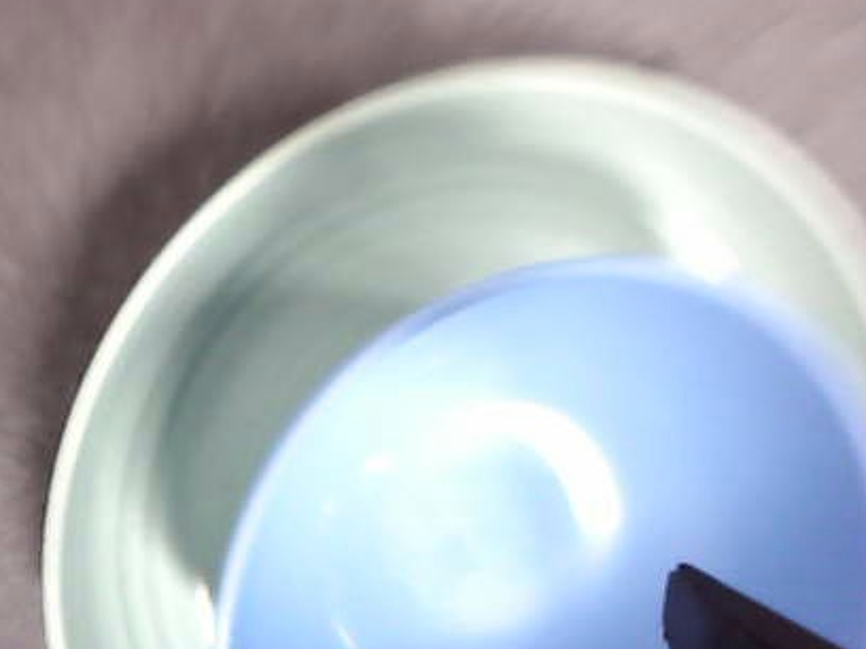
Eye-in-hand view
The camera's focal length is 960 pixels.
- How far does the hand need to go straight ahead to be even with the bowl located at (x=552, y=580)? Measure in mm. Reply in plain English.
- The remaining forward travel before the fingers are even with the bowl located at (x=552, y=580) is 95 millimetres.
- Should the TCP slide left or right to align with the bowl located at (x=552, y=580)? Reply in plain English.
- Relative to the gripper, the bowl located at (x=552, y=580) is on the right.
